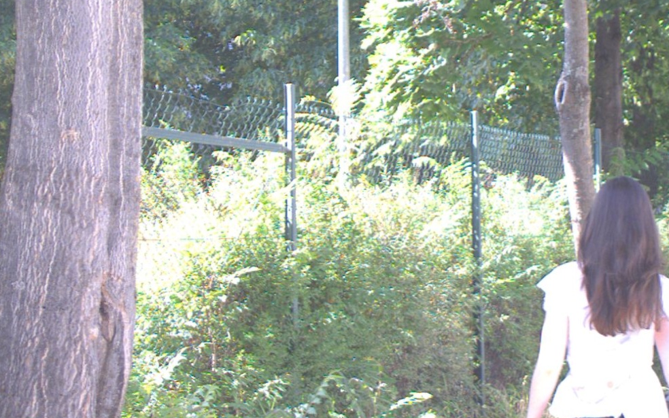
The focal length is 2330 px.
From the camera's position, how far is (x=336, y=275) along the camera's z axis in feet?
37.4

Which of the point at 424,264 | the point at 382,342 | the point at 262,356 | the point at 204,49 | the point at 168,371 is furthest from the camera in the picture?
the point at 204,49

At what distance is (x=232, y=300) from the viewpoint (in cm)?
1049

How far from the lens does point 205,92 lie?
1025 inches

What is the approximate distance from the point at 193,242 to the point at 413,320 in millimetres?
1533

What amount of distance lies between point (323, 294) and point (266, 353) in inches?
25.5

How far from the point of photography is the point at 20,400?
26.8 feet

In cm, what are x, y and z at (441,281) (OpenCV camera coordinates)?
(59, 40, 1293)

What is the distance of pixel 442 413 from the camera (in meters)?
12.9

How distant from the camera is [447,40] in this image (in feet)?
57.0

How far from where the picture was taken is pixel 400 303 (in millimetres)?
11819

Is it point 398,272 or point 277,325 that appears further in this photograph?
point 398,272

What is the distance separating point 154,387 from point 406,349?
2.56 metres

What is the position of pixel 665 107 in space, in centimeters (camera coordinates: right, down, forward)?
(416, -127, 2938)

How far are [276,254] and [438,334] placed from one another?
1729mm

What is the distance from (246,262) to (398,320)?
1.50 m

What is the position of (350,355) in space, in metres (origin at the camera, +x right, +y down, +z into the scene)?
(0.08, 0.72, 11.52)

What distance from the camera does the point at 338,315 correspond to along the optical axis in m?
11.6

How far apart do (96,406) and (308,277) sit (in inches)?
119

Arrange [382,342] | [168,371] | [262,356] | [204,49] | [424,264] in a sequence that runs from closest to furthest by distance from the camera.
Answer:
1. [168,371]
2. [262,356]
3. [382,342]
4. [424,264]
5. [204,49]

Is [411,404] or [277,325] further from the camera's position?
[411,404]

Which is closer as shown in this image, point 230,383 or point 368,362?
point 230,383

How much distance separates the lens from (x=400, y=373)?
38.3 ft
